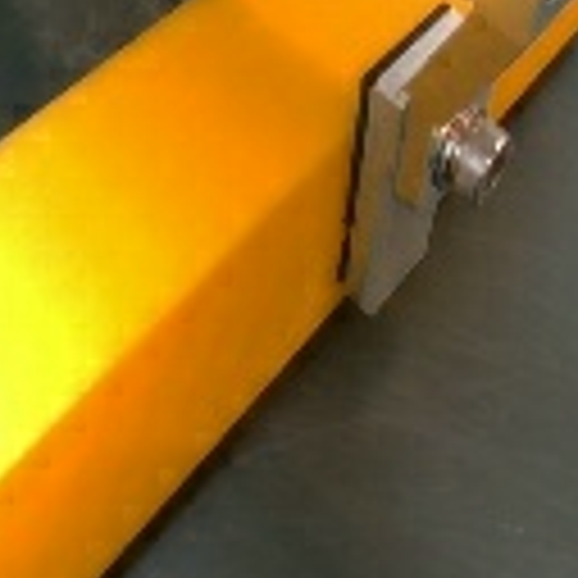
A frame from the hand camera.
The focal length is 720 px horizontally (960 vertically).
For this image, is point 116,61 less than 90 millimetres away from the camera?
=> No
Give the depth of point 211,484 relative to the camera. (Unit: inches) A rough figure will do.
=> 5
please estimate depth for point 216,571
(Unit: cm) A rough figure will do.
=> 12
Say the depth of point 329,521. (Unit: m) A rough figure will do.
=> 0.13
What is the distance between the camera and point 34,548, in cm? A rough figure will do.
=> 9
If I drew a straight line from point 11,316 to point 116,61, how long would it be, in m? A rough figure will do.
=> 0.04
